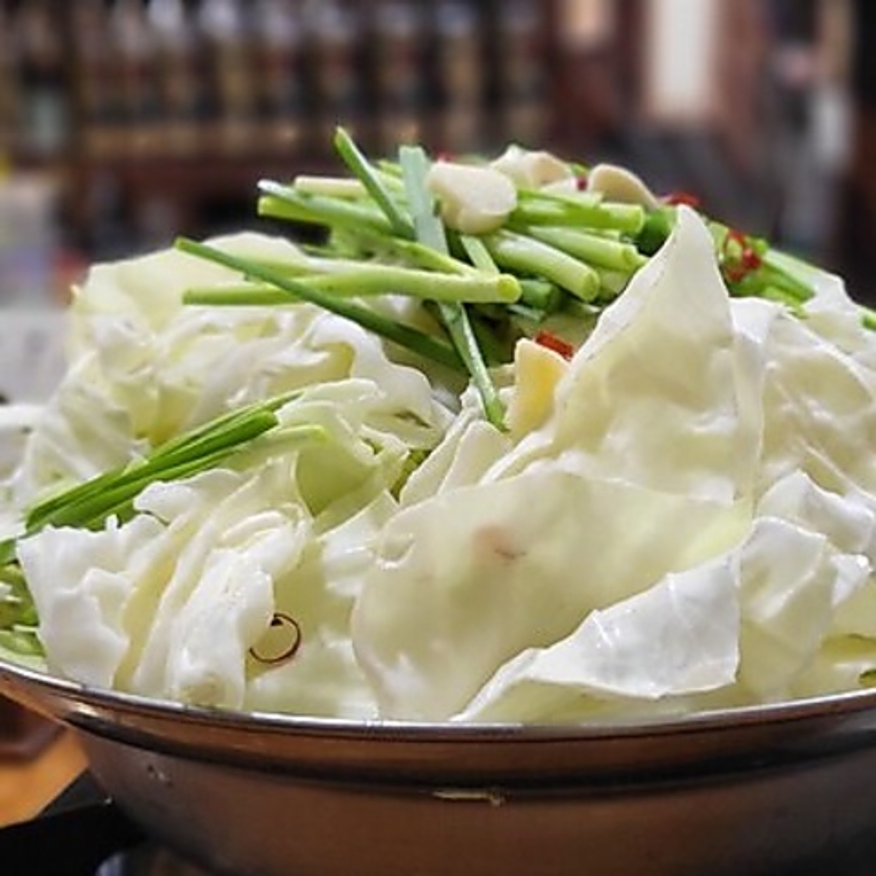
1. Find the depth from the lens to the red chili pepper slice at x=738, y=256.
That's 62.3 centimeters.
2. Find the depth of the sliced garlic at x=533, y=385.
That's 54.4 centimeters.
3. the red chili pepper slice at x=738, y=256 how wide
0.9 centimeters, roughly.
